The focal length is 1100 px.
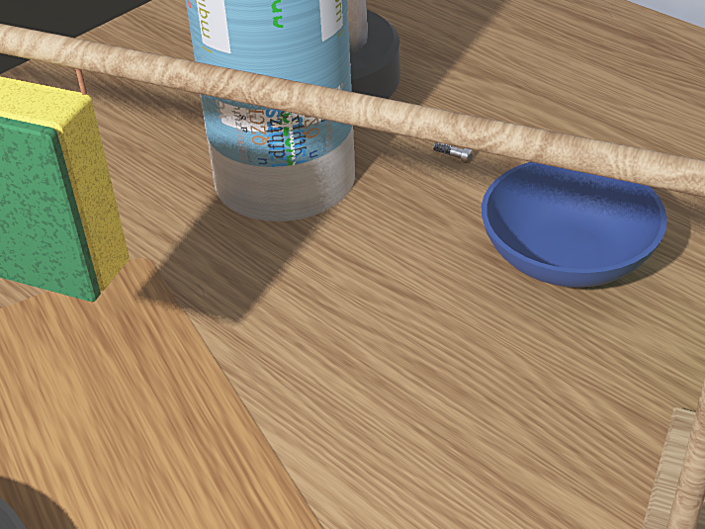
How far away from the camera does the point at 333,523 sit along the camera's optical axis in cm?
49.3

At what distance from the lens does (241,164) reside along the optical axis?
632 mm

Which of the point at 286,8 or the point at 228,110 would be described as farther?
the point at 228,110

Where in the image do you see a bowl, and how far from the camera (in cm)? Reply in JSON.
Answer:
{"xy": [572, 224], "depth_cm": 63.4}

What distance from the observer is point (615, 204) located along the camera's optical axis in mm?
630

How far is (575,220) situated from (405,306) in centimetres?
11.8

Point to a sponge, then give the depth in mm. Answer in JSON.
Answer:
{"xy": [35, 184], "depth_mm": 428}

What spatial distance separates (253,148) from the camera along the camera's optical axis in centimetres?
62.0

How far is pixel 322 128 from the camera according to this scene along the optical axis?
2.038 feet

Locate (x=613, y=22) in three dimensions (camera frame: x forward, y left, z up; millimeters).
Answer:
(809, -191, 177)

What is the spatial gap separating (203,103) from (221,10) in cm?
7.7

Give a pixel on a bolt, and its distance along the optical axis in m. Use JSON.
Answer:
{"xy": [455, 151], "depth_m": 0.687}

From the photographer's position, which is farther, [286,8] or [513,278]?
[513,278]

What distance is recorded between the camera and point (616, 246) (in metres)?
0.618

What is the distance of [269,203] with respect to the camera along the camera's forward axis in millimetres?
645

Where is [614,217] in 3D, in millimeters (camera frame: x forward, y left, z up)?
(629, -149, 27)

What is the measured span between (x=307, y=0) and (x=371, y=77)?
15.4cm

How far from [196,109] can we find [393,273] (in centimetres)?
21.4

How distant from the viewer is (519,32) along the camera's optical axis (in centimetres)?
80.4
